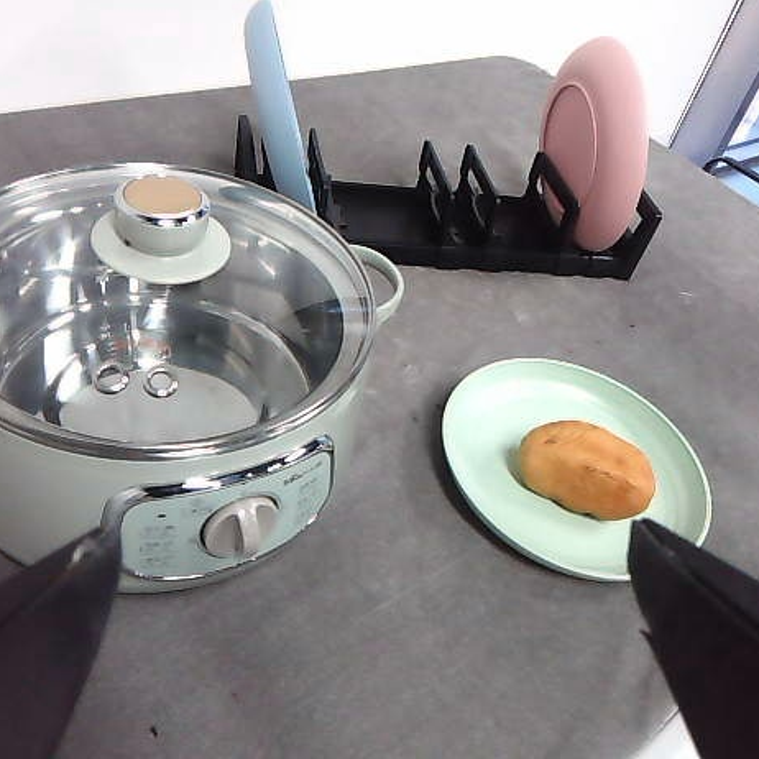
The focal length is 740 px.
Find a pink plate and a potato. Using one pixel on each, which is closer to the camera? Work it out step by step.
Pink plate: at (595, 130), depth ≈ 66.4 cm
Potato: at (577, 464), depth ≈ 51.1 cm
Comparison: 51.1 < 66.4
Closer to the camera: potato
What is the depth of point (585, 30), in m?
1.319
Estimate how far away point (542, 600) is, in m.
0.485
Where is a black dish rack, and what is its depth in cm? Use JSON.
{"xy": [426, 224], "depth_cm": 76.9}
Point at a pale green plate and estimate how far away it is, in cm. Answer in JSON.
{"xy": [503, 398], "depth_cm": 60.6}
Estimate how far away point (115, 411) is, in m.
0.483
